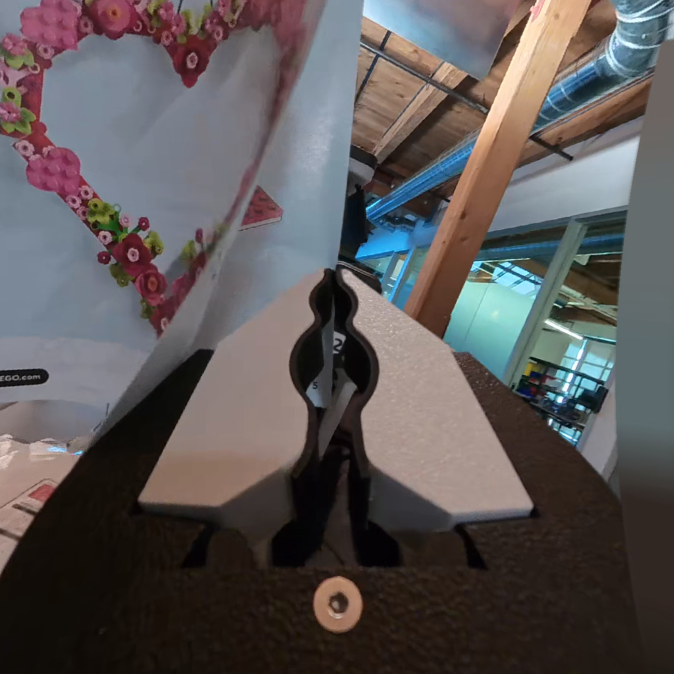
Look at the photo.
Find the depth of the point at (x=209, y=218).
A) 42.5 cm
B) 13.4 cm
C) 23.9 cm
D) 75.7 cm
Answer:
B)
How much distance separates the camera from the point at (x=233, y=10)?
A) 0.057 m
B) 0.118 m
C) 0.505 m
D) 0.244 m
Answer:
B)
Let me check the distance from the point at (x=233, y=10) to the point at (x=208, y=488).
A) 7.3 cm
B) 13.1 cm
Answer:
B)
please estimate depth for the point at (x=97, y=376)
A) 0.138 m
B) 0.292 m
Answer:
A)
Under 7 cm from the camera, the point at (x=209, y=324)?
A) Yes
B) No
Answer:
B)
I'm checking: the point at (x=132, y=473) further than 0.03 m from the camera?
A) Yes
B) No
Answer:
A)
